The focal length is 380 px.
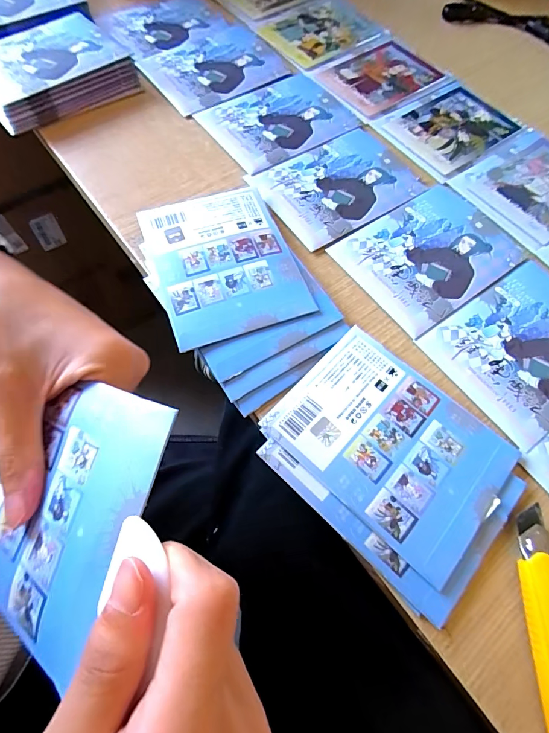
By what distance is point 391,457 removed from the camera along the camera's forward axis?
24.9 centimetres

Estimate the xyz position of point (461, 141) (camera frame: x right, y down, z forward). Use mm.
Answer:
(191, -229, 391)

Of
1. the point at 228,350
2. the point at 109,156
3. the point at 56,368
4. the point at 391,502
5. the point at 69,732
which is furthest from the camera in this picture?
the point at 109,156

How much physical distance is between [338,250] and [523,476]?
8.63 inches

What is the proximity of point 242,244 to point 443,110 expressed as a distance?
0.935 feet

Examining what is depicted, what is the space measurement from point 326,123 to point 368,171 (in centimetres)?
8.0

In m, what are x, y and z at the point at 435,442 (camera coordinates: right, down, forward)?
(0.107, 0.051, 0.256)

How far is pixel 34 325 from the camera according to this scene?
18.2cm

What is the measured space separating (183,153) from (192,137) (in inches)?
0.99

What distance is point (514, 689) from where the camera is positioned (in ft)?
0.69

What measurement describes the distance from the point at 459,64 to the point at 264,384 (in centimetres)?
47.4

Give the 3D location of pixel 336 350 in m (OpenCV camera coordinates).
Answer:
(0.046, -0.012, 0.284)

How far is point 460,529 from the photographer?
23.3 cm

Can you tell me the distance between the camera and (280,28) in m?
0.46

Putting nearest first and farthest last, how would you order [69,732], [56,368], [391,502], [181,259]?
[69,732]
[56,368]
[391,502]
[181,259]

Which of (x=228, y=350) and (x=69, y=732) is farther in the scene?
(x=228, y=350)

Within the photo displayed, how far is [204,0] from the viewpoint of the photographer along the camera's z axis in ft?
1.60

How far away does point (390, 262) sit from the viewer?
1.065 ft

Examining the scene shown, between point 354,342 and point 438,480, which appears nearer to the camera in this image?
point 438,480

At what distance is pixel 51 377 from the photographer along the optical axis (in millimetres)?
180

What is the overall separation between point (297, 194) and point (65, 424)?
0.922 ft

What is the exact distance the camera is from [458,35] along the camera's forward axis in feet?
1.56

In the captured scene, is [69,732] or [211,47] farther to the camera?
[211,47]
